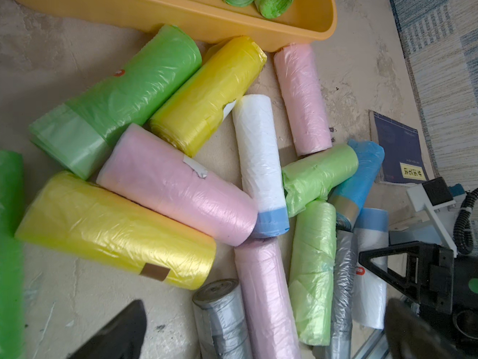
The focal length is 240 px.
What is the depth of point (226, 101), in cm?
23.4
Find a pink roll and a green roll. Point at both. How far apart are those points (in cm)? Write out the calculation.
Pink roll: pixel (147, 171), depth ≈ 18.1 cm
Green roll: pixel (80, 130), depth ≈ 16.8 cm
Offset across the image ≈ 4.8 cm
Depth offset = 18.1 - 16.8 = 1.3 cm
Total distance = √(offset across the image² + depth offset²) = √(4.8² + 1.3²) = 5.0 cm
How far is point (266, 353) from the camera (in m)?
0.229
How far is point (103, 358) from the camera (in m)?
0.070
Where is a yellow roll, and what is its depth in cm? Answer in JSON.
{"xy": [80, 220], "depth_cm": 15.6}
